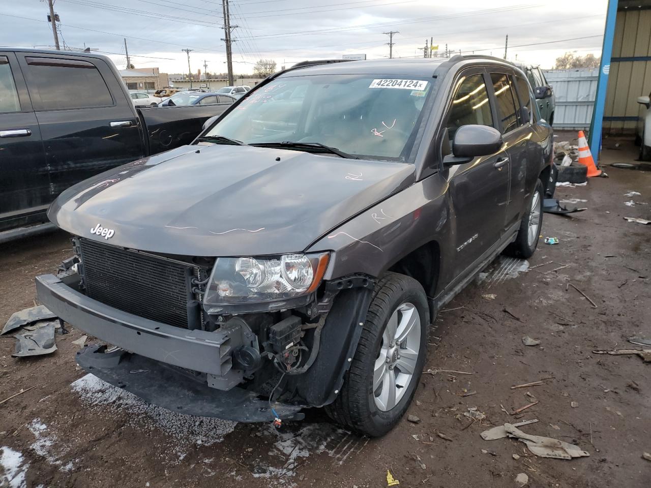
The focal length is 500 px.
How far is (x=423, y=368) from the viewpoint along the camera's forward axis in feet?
10.3

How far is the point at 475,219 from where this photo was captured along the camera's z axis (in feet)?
11.2

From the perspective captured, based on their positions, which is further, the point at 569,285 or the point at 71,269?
the point at 569,285

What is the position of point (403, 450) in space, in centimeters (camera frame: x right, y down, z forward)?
(40, 107, 259)

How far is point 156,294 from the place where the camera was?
7.52 ft

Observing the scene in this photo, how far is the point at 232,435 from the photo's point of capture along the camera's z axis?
2.68 metres

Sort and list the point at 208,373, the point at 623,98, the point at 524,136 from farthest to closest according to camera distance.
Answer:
the point at 623,98
the point at 524,136
the point at 208,373

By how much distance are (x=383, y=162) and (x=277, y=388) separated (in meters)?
1.32

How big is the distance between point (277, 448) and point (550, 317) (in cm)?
266

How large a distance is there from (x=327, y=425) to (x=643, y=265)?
4226mm

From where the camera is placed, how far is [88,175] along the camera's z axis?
552cm

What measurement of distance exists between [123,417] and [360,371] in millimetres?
1446

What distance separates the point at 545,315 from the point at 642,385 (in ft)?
3.39

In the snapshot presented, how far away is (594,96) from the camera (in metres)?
17.0

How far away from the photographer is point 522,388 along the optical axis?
124 inches

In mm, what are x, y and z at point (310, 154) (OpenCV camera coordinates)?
(-87, -516, 2881)

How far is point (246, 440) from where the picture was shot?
2.64 meters

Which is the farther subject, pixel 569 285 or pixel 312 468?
pixel 569 285

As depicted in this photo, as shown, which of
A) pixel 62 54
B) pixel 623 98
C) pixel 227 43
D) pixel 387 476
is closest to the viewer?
pixel 387 476

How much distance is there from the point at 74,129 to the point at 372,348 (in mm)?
4463

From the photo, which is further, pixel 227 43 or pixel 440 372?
pixel 227 43

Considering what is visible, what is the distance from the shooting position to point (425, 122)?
2943 millimetres

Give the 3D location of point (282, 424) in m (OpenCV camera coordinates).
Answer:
(-0.24, 1.00, 2.77)
